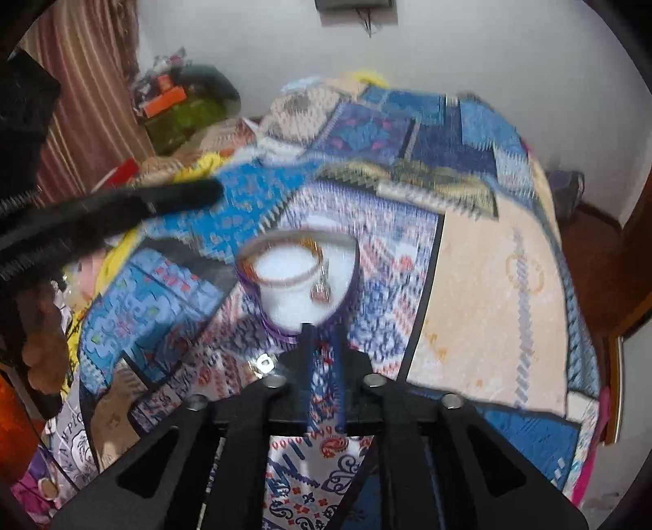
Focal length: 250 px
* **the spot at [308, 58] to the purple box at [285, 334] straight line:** 1.565m
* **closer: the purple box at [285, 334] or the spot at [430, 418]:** the spot at [430, 418]
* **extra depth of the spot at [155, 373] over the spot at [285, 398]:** 0.103m
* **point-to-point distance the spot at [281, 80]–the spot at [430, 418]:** 1.732m
